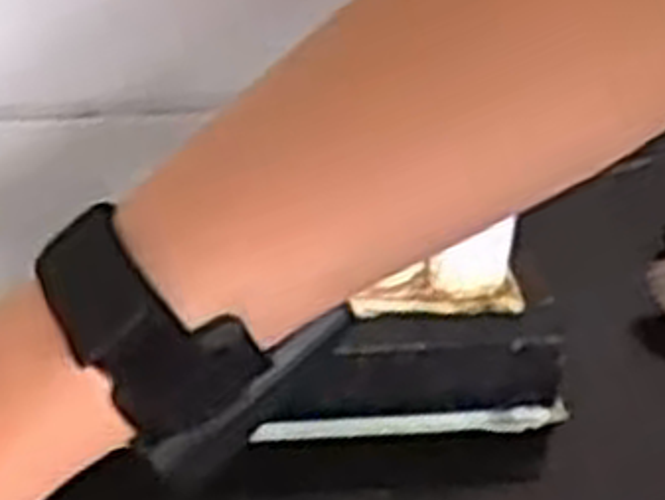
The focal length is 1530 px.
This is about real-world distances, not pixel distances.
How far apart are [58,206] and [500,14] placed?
170 millimetres

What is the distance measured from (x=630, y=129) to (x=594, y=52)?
1.01 inches

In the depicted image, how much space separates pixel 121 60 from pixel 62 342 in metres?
0.111

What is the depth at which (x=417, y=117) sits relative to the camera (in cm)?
34.2

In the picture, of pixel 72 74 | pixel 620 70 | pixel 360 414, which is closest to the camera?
pixel 620 70

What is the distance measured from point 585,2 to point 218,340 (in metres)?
0.112

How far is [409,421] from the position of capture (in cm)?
49.8

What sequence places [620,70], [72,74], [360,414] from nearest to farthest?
[620,70] < [72,74] < [360,414]

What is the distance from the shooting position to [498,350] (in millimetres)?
493

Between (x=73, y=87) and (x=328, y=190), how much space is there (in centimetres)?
11.4

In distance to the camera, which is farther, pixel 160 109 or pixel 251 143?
pixel 160 109

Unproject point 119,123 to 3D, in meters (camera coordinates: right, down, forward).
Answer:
(-0.062, -0.037, 0.439)

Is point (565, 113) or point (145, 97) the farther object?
point (145, 97)

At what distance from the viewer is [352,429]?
0.495 metres

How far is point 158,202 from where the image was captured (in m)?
0.362

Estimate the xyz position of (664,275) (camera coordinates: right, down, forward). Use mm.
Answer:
(115, 9, 544)

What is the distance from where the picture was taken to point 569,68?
13.44 inches

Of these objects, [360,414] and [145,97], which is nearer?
[145,97]

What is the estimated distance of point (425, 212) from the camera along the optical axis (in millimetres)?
354

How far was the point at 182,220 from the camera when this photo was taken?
0.356m

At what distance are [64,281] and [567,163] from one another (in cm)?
12.1

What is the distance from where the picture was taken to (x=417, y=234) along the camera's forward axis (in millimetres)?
359

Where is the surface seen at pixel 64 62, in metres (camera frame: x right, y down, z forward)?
(-0.076, -0.053, 0.425)
